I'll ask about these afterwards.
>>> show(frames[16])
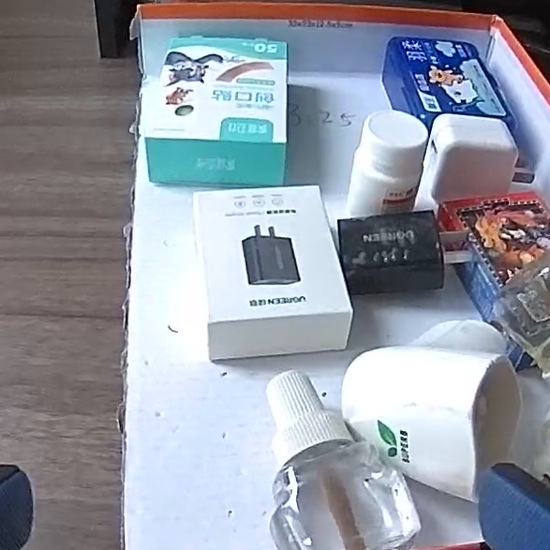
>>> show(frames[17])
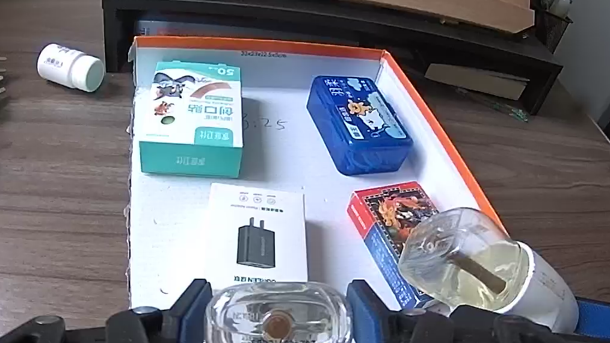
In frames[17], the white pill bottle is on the left.
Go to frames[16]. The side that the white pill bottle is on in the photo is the right.
